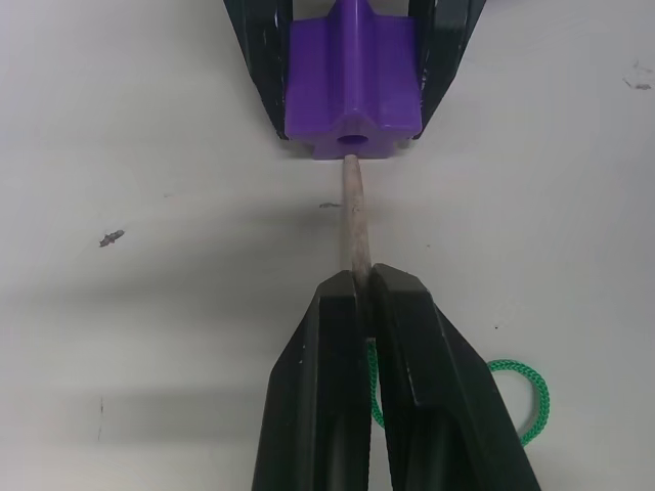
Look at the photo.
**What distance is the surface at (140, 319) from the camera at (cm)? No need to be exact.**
11 cm

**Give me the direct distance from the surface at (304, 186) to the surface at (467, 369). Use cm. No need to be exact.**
7 cm

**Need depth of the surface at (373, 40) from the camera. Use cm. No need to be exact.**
10 cm

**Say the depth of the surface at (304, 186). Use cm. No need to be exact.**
12 cm

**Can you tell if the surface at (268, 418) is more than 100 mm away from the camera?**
No

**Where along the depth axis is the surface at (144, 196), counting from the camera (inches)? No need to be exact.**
5 in

